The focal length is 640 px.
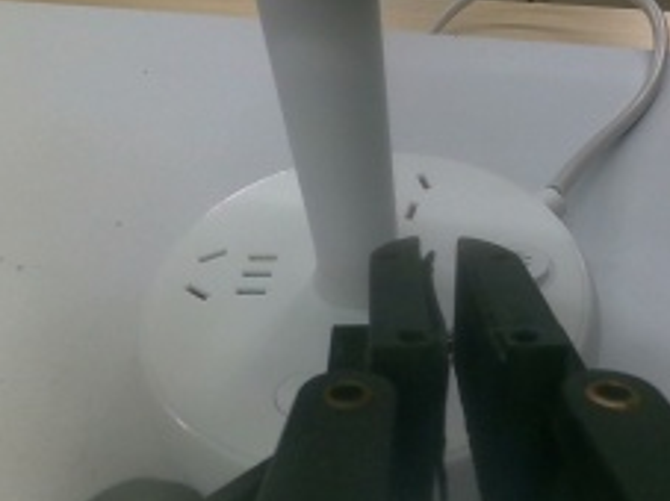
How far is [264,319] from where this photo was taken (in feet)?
0.51

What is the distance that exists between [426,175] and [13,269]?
14.8 centimetres

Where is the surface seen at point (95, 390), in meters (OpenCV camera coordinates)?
(-0.067, 0.039, 0.185)

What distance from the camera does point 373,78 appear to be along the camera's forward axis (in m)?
0.12

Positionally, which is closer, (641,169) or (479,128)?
(641,169)

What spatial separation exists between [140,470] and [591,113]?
21.5cm

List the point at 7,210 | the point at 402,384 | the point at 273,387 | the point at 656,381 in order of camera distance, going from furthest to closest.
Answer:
the point at 7,210
the point at 656,381
the point at 273,387
the point at 402,384

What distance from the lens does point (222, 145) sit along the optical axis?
27.7cm

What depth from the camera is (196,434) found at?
0.447ft

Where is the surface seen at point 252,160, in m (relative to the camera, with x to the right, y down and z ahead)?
(-0.033, -0.037, 0.264)

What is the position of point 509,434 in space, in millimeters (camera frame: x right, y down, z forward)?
(21, 22, 75)

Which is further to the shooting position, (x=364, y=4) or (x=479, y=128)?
(x=479, y=128)

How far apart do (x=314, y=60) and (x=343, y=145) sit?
1.8cm

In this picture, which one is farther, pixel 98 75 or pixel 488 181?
pixel 98 75

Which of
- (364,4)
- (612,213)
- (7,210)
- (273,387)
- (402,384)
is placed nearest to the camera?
(402,384)

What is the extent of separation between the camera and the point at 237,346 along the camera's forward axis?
0.497 feet

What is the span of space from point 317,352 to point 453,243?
0.05 m

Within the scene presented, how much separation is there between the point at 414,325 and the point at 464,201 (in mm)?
105

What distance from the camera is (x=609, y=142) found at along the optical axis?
0.24 meters

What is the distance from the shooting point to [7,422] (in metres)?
0.18

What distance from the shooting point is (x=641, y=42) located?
1.104 ft

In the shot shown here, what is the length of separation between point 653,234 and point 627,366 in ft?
0.19

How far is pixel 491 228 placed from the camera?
0.556 feet
